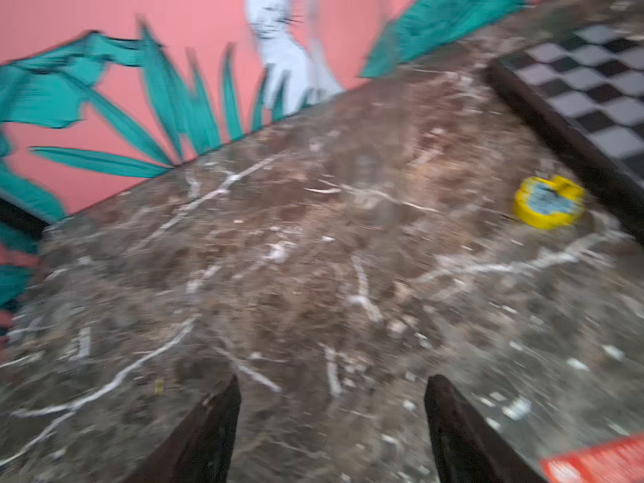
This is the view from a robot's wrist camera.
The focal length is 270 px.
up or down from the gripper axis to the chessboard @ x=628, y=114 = up
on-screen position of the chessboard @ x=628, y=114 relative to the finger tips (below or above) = above
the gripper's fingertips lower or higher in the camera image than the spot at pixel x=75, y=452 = higher
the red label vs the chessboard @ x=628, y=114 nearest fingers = red label
